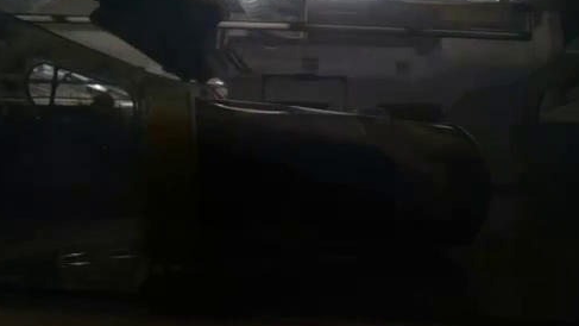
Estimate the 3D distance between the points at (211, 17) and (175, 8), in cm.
6.7
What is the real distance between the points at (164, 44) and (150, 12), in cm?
2.6
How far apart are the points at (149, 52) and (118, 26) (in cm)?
2.8
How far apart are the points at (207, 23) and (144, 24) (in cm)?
10.6
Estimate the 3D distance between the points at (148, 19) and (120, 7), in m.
0.02
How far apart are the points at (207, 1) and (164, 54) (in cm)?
7.6
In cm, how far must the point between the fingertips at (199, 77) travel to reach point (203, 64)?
1.4
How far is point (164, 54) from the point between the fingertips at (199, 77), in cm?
3.0
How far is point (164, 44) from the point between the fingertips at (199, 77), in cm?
3.5
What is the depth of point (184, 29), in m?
0.32
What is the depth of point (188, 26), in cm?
32.3
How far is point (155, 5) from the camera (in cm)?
28.3
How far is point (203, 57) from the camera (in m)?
0.32
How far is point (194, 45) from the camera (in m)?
0.32
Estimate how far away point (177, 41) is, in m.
0.29
